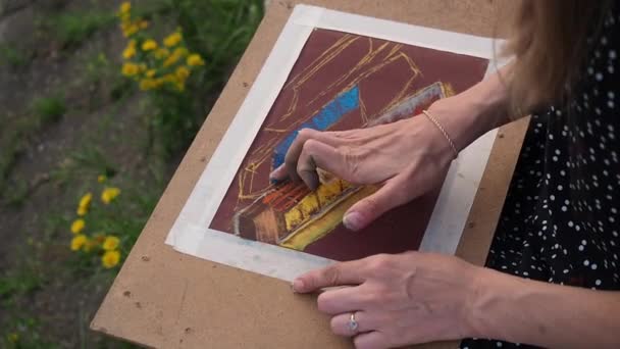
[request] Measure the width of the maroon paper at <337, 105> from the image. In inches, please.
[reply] approx. 7.4 inches
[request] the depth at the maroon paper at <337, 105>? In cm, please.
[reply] approx. 114.3 centimetres
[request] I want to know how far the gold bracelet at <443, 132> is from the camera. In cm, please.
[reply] approx. 108.1 centimetres
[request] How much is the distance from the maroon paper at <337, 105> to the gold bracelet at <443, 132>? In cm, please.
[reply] approx. 12.1 centimetres
